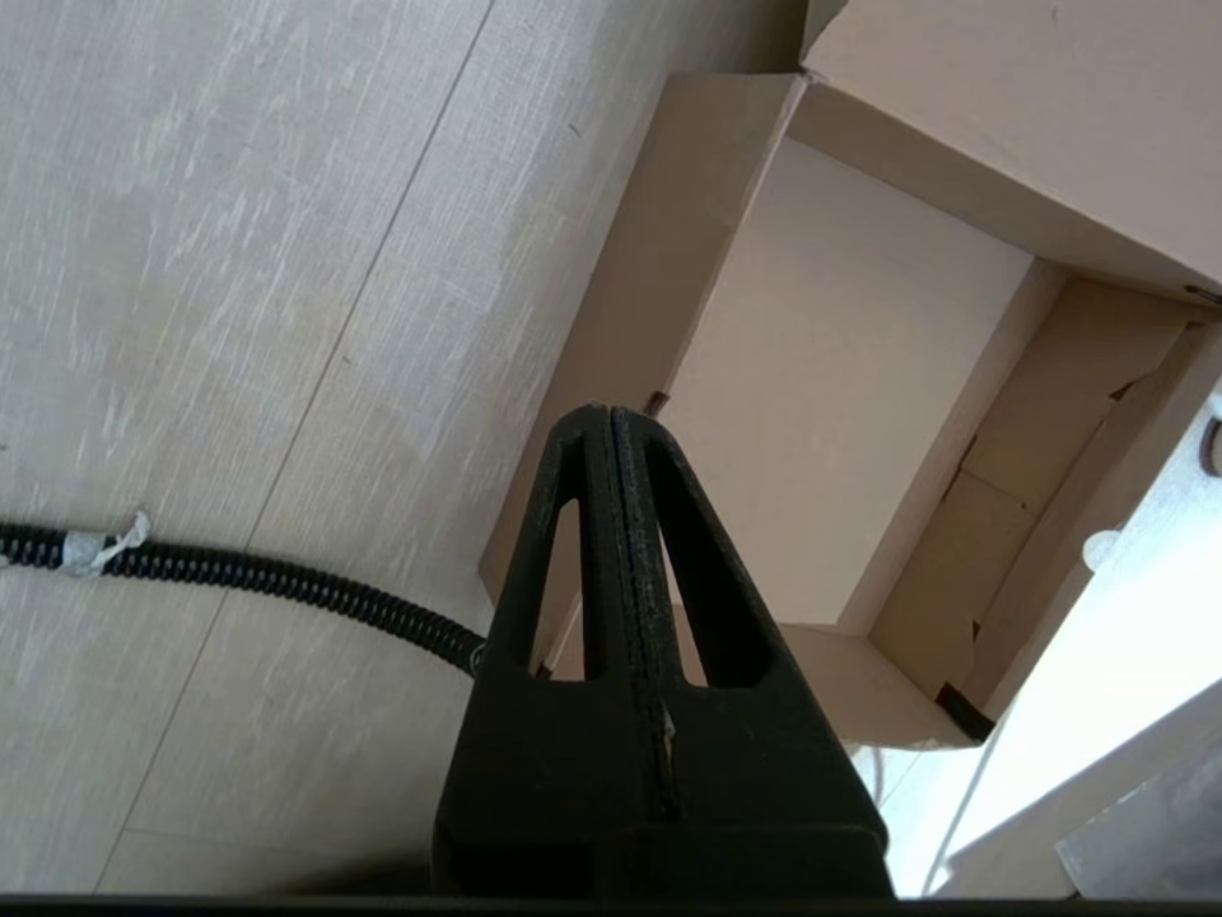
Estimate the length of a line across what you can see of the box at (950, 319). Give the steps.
Actual size ≈ 34.4 cm
Opposite edges: (625, 193), (1194, 415)
Size in the image = sqrt((1194 - 625)^2 + (415 - 193)^2) = 611 px
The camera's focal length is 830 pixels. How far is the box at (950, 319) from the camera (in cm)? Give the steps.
Depth = focal length * actual size / size in the image = 830 * 34.4 / 611 = 46.7 cm
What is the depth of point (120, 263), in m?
0.391
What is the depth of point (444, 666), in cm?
52.3
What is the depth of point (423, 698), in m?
0.528
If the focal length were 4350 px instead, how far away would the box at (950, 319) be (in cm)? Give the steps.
Depth = focal length * actual size / size in the image = 4350 * 34.4 / 611 = 244.9 cm
